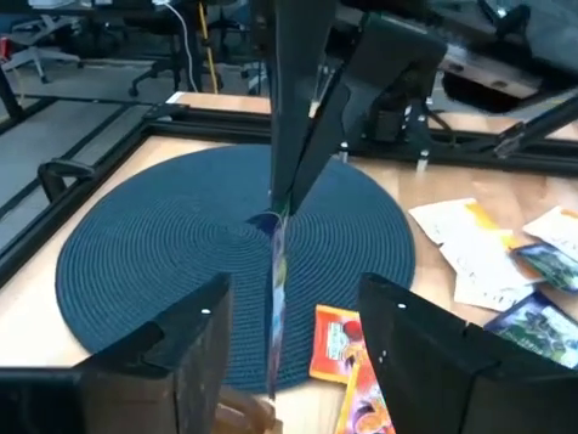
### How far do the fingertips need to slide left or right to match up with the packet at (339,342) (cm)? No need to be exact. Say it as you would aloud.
Right: five centimetres.

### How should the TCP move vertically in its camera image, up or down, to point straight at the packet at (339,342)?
Down.

